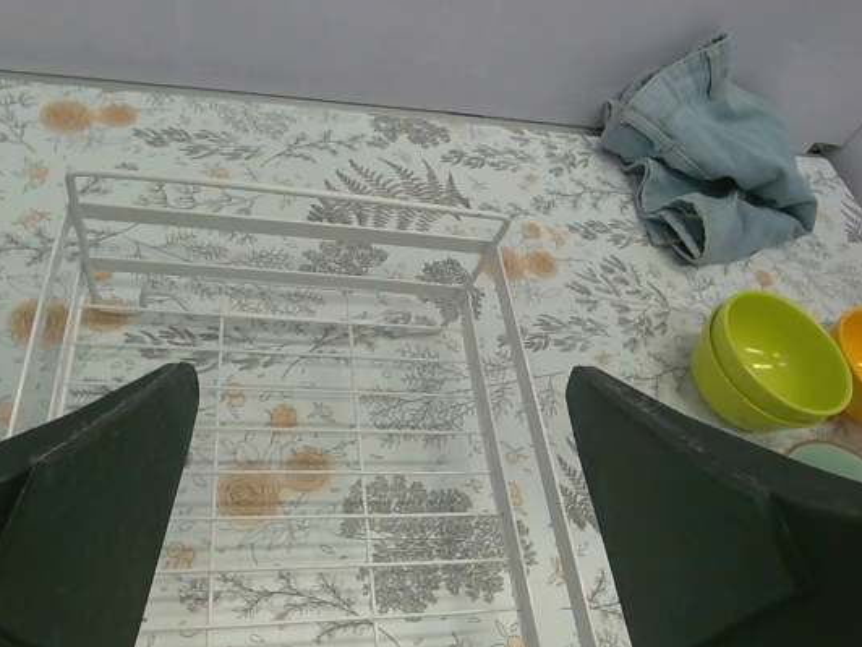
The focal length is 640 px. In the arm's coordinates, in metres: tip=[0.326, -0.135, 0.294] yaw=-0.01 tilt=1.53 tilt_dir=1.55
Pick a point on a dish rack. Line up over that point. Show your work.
Dish rack: pixel (344, 545)
Where the gripper would land: (257, 613)
Error right in the picture: about 0.048 m
Error up in the picture: about 0.041 m
Picture right, in the arm's axes = (cos(yaw), sin(yaw)) = (cos(-0.01), sin(-0.01)) = (1.000, -0.010)
Picture up, in the arm's axes = (-sin(yaw), cos(yaw)) = (0.010, 1.000)
Move = error right * picture right + error up * picture up = 0.048 * (1.000, -0.010) + 0.041 * (0.010, 1.000) = (0.048, 0.041) m
Goal = tip + move = (0.326, -0.135) + (0.048, 0.041) = (0.374, -0.094) m
Distance to move = sqrt(0.048^2 + 0.041^2) = 0.063 m
Already lined up (within 0.02 m)? 0.063 >= 0.02, so no
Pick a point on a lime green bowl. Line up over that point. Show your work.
Lime green bowl: pixel (715, 386)
Where the gripper would land: (257, 613)
Error right in the picture: about 0.324 m
Error up in the picture: about 0.171 m
Picture right, in the arm's axes = (cos(yaw), sin(yaw)) = (cos(-0.01), sin(-0.01)) = (1.000, -0.010)
Picture up, in the arm's axes = (-sin(yaw), cos(yaw)) = (0.010, 1.000)
Move = error right * picture right + error up * picture up = 0.324 * (1.000, -0.010) + 0.171 * (0.010, 1.000) = (0.326, 0.168) m
Goal = tip + move = (0.326, -0.135) + (0.326, 0.168) = (0.652, 0.033) m
Distance to move = sqrt(0.326^2 + 0.168^2) = 0.367 m
Already lined up (within 0.02 m)? 0.367 >= 0.02, so no
